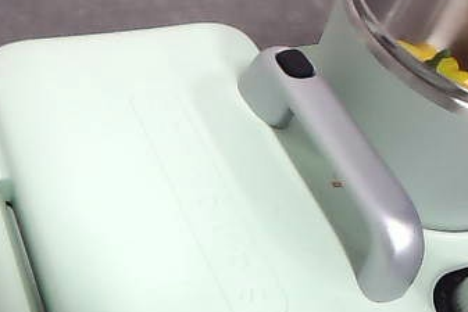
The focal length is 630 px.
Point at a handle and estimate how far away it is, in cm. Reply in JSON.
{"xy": [281, 83], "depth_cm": 31.2}
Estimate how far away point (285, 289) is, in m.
0.28
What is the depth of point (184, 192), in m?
0.30
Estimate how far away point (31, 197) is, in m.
0.29
